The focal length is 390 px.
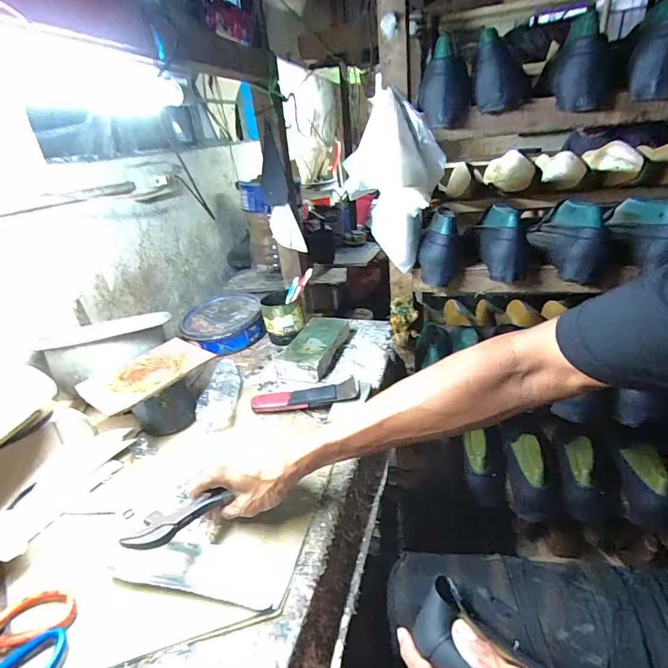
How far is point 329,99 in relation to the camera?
177.8 centimetres

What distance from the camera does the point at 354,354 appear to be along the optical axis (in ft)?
2.556

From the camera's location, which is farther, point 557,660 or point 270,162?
point 270,162

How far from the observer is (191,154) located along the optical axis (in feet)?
3.571

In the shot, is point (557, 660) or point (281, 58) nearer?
point (557, 660)

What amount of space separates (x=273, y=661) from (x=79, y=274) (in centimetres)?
80.8

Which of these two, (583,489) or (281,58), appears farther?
(281,58)

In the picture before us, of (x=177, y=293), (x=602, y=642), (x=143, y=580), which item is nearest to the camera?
(x=602, y=642)

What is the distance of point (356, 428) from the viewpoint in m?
0.420

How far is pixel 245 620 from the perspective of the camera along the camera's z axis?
37.5 cm

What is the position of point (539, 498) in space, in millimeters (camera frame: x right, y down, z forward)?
(420, 335, 799)

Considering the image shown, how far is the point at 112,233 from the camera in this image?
89.5 centimetres

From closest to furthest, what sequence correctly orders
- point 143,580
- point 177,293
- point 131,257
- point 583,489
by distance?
1. point 143,580
2. point 583,489
3. point 131,257
4. point 177,293

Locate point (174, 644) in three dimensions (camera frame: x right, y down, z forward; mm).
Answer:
(-149, 290, 366)

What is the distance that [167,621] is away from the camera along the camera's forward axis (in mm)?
382

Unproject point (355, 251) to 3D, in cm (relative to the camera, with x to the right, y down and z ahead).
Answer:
(7.4, -28.4, 135.5)

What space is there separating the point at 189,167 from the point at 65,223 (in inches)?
15.58

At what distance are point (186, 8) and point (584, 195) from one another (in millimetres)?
1113

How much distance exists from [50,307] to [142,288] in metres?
0.226

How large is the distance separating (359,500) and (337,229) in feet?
3.341

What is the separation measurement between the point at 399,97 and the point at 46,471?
0.761 meters

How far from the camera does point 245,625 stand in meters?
0.374

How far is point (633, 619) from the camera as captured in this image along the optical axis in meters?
0.369
